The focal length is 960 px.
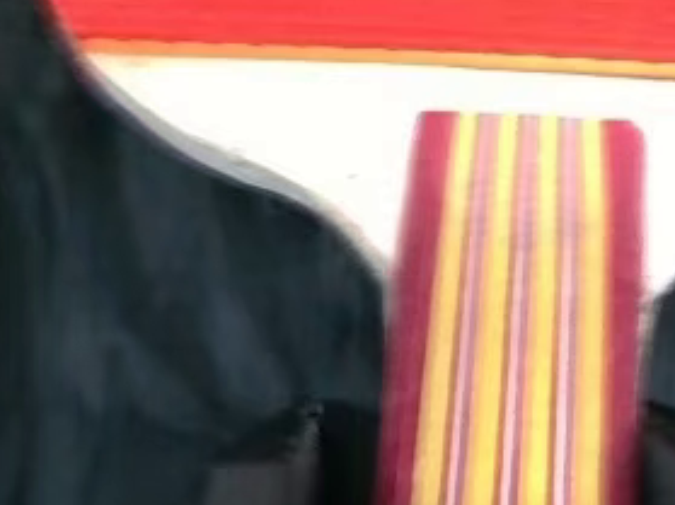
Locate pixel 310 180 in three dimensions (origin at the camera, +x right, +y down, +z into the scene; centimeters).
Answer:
(-0.3, -0.8, 10.7)

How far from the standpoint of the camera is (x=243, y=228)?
11.4 cm

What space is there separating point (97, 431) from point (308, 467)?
1.36 inches

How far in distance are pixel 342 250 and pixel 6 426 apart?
42 mm

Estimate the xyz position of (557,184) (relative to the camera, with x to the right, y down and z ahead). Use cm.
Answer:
(2.3, -0.7, 10.0)

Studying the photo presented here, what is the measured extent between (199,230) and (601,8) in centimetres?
5.4

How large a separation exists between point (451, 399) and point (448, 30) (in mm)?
48

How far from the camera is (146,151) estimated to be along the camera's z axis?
4.65 inches

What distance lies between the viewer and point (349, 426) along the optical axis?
0.294ft

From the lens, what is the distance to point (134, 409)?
10.7 cm

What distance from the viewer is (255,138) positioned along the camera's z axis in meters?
0.109

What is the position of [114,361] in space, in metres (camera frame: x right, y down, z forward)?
(-0.026, 0.013, 0.110)

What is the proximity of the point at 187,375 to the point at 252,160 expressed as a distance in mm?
26

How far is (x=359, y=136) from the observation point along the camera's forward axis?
0.108 m

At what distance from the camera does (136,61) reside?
0.375ft

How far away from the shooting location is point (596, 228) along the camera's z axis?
9.6cm

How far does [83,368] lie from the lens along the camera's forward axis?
0.358 feet

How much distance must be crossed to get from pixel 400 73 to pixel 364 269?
0.024 m
